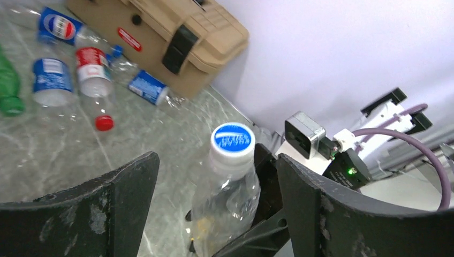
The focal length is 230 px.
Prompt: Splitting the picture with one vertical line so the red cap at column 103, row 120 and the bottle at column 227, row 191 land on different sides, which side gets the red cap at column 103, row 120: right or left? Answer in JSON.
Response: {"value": "left"}

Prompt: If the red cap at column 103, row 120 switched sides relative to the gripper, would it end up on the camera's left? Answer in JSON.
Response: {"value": "no"}

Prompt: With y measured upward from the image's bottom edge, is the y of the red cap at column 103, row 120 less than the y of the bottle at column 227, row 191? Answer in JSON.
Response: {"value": "no"}

